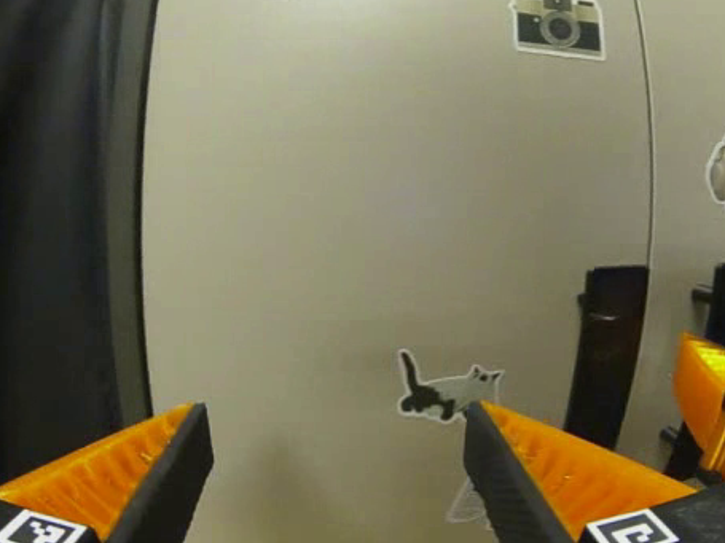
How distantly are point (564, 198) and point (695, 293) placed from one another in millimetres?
100

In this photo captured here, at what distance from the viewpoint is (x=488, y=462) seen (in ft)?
0.45

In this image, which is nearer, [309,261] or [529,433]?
[529,433]

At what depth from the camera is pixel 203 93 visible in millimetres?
220

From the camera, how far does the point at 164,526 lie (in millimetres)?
105

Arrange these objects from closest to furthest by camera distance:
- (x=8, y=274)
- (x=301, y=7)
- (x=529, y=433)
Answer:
1. (x=529, y=433)
2. (x=301, y=7)
3. (x=8, y=274)

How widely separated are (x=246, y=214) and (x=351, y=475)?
0.551ft

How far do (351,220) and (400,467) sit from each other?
6.01 inches

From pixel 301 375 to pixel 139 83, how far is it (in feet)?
0.60

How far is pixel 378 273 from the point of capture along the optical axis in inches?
9.31

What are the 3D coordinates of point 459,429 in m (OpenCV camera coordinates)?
(0.050, 0.095, 0.252)

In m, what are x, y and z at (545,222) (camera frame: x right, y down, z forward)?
(0.087, -0.024, 0.230)

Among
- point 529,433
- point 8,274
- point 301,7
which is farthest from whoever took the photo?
point 8,274

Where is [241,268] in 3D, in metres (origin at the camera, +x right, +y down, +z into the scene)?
(-0.057, -0.001, 0.237)

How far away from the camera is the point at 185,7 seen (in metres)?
0.21

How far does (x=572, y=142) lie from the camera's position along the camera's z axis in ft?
0.73

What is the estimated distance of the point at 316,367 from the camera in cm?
24.6

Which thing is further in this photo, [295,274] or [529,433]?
[295,274]

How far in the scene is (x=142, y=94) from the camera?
22.0 centimetres

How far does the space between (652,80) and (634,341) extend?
5.77 inches

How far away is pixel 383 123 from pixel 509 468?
0.17 metres

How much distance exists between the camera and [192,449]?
139 millimetres

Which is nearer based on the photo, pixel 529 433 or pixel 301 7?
pixel 529 433
